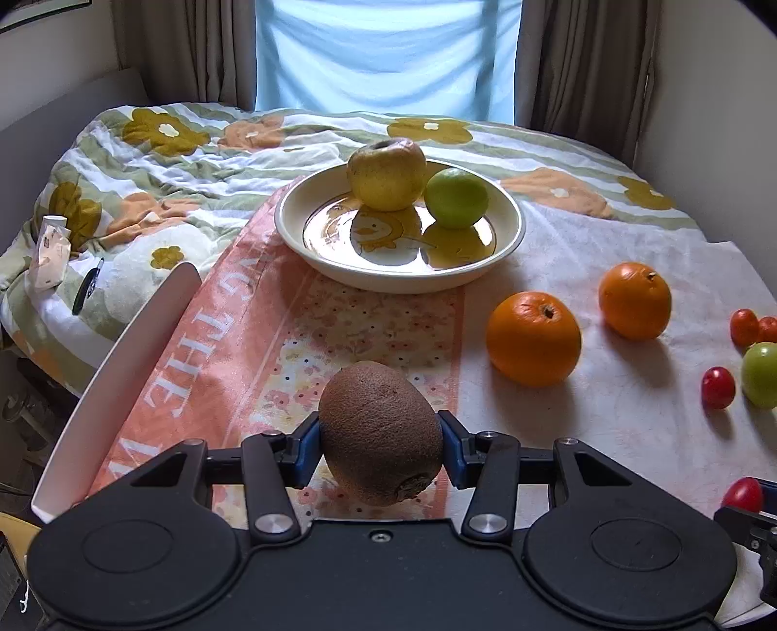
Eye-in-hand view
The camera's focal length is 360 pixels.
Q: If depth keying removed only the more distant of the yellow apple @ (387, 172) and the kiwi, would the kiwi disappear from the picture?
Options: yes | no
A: no
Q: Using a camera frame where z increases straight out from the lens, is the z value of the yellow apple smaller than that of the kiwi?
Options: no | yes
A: no
